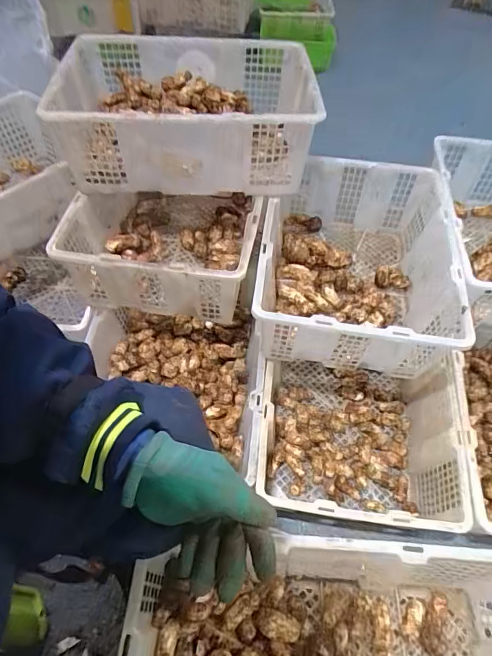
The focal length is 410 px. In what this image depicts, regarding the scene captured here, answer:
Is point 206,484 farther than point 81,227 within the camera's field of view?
No

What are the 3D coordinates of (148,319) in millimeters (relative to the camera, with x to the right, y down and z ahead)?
(-227, -19, 948)

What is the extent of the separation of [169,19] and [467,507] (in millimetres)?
1728

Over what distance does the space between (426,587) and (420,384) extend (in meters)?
0.394

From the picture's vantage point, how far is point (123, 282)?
759 mm

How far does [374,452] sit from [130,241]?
667 millimetres

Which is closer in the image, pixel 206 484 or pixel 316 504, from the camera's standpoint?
pixel 206 484

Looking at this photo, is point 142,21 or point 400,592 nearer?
point 400,592

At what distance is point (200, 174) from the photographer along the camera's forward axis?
0.730 meters

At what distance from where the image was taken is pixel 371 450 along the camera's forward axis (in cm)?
83.0

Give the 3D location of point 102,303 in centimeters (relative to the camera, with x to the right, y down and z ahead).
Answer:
(-28.2, -4.9, 79.3)

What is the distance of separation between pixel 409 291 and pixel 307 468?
419mm

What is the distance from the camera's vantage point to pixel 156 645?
44.7cm

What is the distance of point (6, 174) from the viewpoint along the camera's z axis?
1016mm

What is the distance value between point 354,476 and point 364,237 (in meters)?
0.540

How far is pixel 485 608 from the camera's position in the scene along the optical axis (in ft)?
1.840

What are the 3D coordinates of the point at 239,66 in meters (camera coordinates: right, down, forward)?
(-0.015, -0.548, 0.862)

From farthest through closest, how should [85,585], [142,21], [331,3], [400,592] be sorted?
[331,3], [142,21], [85,585], [400,592]

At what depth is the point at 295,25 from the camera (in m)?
1.647

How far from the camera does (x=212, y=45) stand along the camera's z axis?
832 millimetres

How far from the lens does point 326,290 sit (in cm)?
81.2

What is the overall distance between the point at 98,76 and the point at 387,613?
109.7cm

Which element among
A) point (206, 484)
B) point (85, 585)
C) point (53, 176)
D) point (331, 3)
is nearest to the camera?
point (206, 484)
